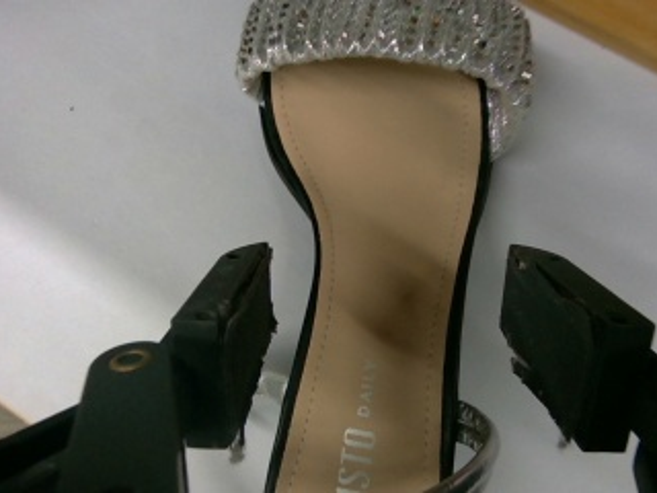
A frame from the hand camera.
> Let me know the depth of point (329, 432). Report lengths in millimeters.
Roughly 128 mm from the viewpoint.
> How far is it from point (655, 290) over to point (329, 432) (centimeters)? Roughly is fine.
That's roughly 13 cm.
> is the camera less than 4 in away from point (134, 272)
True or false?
false
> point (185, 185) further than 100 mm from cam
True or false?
true
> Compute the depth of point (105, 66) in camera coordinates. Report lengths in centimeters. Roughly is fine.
That's 19 cm.
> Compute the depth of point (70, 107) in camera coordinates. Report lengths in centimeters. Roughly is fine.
20 cm from the camera.
